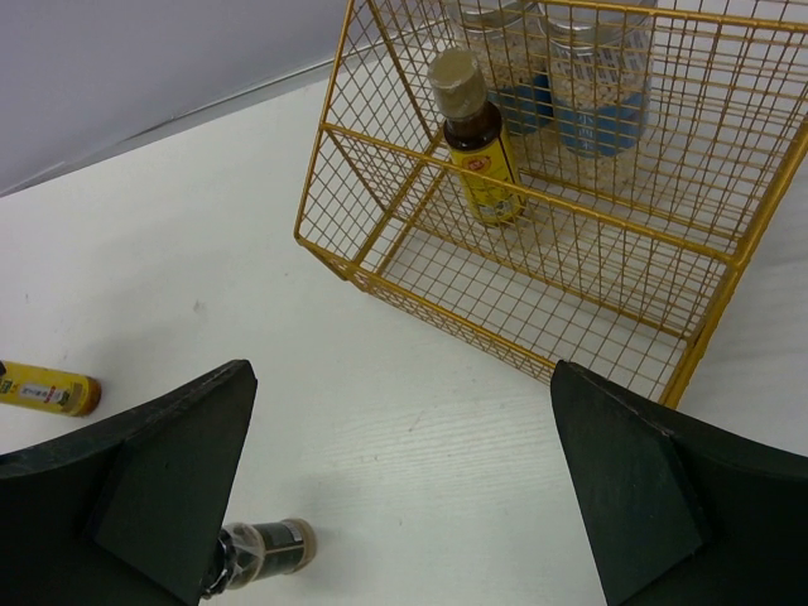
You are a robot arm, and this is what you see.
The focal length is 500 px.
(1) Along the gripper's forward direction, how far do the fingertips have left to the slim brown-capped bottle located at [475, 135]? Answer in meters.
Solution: 0.180
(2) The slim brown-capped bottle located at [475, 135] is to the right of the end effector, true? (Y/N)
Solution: Y
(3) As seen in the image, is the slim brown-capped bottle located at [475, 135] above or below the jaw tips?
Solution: above
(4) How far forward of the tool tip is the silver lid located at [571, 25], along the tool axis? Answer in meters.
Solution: 0.178
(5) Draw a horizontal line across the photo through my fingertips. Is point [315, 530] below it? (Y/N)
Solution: Y
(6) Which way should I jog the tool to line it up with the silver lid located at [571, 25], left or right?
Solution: right
